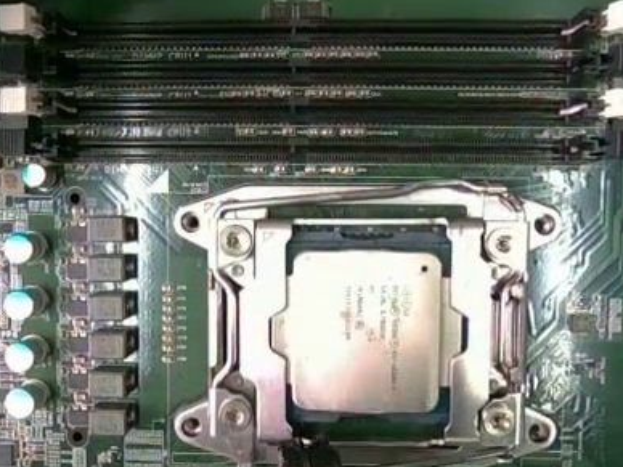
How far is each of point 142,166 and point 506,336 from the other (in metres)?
0.106

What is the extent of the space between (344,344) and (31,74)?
104 mm

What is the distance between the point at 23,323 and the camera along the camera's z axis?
0.170m

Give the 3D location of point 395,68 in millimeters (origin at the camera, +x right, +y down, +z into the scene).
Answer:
(22, -43, 169)

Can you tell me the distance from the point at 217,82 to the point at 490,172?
0.076 m

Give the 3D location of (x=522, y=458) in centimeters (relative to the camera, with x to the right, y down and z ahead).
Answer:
(5.7, 6.1, 17.3)

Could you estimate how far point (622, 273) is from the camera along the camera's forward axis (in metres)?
0.173

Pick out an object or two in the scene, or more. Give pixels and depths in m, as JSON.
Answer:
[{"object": "cpu cover", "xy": [248, 321], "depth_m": 0.165}]

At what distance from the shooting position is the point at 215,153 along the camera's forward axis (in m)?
0.169

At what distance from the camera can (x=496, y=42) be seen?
16.8 cm

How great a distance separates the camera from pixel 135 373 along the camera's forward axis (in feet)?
0.561

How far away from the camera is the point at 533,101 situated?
6.65 inches

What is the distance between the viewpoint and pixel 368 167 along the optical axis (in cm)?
17.0

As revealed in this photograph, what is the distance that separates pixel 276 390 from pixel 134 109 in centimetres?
8.3

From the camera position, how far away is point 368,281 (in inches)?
6.45
